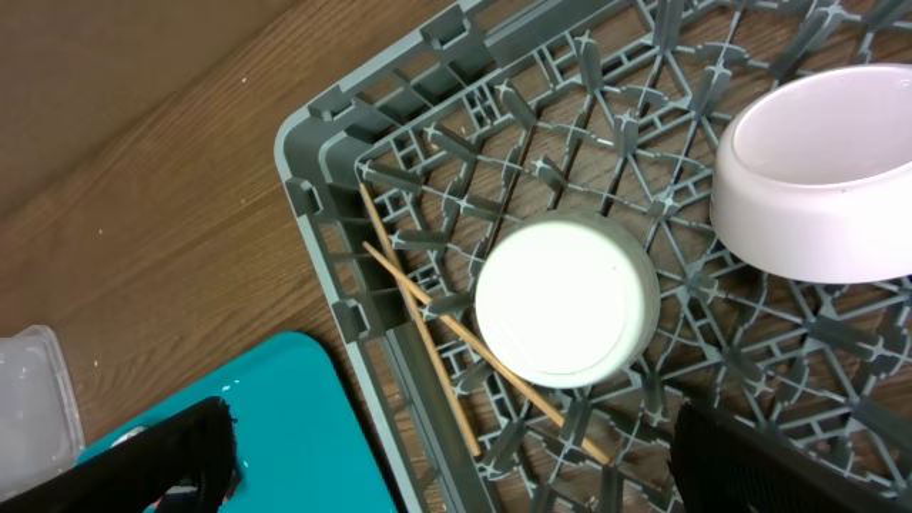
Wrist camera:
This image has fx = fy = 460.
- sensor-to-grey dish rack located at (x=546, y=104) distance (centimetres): 35.8
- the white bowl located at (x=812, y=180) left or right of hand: right
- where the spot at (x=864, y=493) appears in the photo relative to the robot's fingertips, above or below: below
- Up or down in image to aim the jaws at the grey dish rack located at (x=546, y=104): up
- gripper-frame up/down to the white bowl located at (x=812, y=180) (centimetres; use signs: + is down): -1.5
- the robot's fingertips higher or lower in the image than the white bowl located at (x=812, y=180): lower
